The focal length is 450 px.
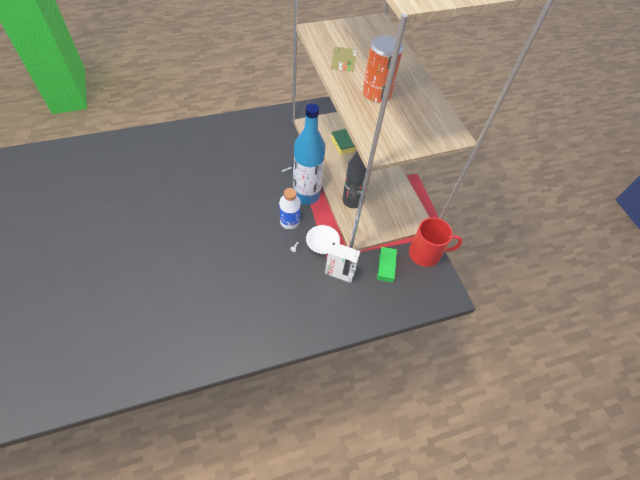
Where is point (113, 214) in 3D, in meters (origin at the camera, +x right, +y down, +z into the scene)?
(-0.536, -0.066, 1.163)

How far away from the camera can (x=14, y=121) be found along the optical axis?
225.8cm

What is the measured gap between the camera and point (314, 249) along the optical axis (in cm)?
112.9

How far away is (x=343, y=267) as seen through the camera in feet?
3.453

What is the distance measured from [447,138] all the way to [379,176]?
357mm

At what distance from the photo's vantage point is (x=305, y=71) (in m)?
2.621

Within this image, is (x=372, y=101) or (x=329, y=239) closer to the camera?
(x=372, y=101)

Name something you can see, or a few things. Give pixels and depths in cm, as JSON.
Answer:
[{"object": "bottle", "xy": [309, 159], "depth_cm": 107.0}, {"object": "card", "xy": [343, 59], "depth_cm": 105.2}, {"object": "bowl", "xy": [322, 238], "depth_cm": 115.7}, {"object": "box", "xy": [342, 262], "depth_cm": 103.6}]

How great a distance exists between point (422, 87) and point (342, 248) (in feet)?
1.339

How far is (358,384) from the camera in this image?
165.7cm

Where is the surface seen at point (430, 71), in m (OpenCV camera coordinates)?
(0.665, -1.014, 2.698)

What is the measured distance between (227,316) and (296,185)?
0.380 meters

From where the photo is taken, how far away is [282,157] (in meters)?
1.309

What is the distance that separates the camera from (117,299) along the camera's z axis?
1.036m

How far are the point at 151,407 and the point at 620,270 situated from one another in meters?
2.034

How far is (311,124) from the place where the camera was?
1.008 metres

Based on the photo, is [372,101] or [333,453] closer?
[372,101]

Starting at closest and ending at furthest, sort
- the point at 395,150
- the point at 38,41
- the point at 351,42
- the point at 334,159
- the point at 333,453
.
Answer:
the point at 395,150 < the point at 351,42 < the point at 334,159 < the point at 333,453 < the point at 38,41
